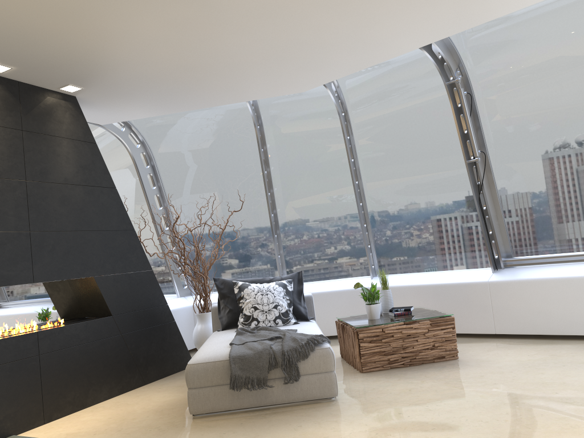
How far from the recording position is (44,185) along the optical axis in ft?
14.6

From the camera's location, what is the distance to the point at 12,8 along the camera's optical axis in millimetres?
3212

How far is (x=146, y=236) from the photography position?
677 cm

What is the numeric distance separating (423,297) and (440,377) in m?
1.89

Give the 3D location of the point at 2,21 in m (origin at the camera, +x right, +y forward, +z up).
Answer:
(-1.92, 3.35, 1.31)

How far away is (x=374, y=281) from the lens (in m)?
6.66

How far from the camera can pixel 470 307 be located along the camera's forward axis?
566cm

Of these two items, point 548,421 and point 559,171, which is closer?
point 548,421

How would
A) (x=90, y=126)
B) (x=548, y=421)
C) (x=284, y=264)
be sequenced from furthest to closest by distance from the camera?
(x=284, y=264) → (x=90, y=126) → (x=548, y=421)

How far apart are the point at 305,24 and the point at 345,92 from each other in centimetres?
244

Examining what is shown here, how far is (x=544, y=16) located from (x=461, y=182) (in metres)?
1.92

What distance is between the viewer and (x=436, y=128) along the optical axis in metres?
5.92

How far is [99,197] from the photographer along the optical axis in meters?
4.96

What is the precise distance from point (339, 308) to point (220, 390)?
297 centimetres

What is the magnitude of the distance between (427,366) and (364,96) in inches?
130

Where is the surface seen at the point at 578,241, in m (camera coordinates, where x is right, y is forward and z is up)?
(3.04, 5.37, -0.24)

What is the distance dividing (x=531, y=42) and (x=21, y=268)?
16.8ft

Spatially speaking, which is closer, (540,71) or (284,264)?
(540,71)

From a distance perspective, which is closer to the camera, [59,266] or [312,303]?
[59,266]

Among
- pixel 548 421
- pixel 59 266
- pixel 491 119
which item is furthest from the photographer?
pixel 491 119

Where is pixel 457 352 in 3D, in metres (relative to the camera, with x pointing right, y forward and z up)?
(1.56, 4.76, -1.26)

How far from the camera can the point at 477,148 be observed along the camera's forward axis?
213 inches

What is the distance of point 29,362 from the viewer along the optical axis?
4.10 metres
